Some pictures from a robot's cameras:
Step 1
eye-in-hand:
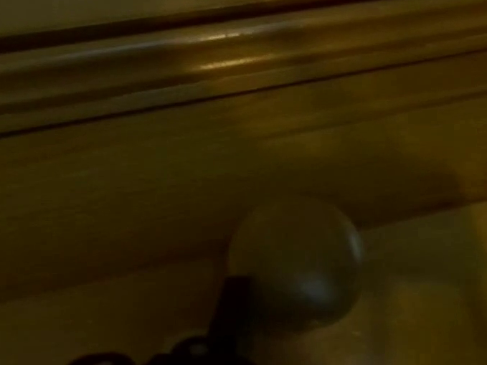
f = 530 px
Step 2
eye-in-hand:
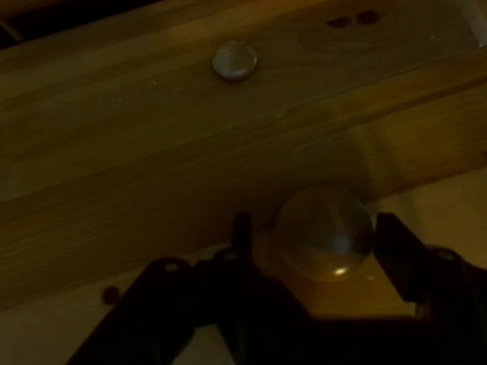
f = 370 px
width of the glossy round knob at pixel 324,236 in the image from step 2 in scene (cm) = 4.6
